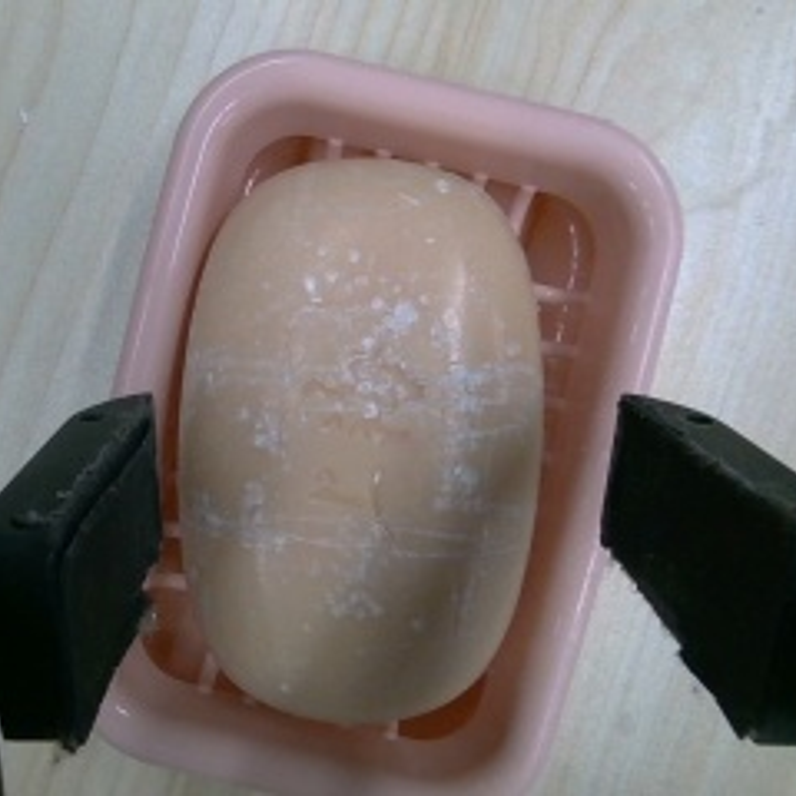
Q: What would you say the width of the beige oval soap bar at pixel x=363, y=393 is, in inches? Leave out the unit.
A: 2.1
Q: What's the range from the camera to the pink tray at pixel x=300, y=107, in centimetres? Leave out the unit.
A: 11.9
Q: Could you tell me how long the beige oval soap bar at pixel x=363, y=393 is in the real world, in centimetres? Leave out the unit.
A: 8.8
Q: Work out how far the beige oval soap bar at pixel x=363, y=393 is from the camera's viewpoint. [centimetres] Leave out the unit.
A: 10.5
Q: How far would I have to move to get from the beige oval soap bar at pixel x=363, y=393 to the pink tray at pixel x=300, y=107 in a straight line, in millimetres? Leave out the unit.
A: 50
